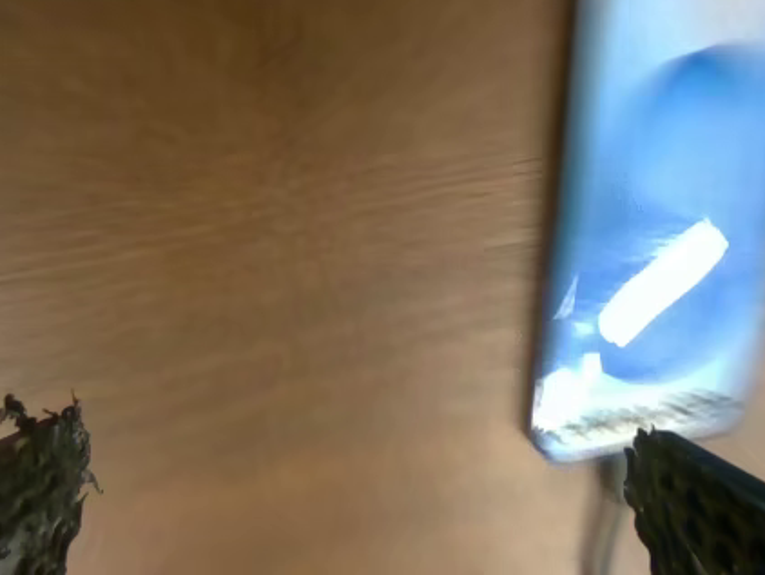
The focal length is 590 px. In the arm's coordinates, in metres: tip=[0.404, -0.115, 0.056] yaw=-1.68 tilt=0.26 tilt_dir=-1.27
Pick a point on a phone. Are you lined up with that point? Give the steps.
Phone: at (720, 4)
Spot straight below the gripper: (303, 284)
Gap right in the image: about 0.109 m
Gap up in the image: about 0.073 m
Image right, in the arm's axes = (cos(yaw), sin(yaw)) = (cos(-1.68), sin(-1.68)) = (-0.109, -0.994)
Image up, in the arm's axes = (-sin(yaw), cos(yaw)) = (0.994, -0.109)
Move = gap right * image right + gap up * image up = 0.109 * (-0.109, -0.994) + 0.073 * (0.994, -0.109) = (0.061, -0.116) m
New position = tip + move = (0.404, -0.115) + (0.061, -0.116) = (0.465, -0.231) m
Distance to move = sqrt(0.061^2 + (-0.116)^2) = 0.131 m
Lined up (within 0.02 m)? 0.131 >= 0.02, so no
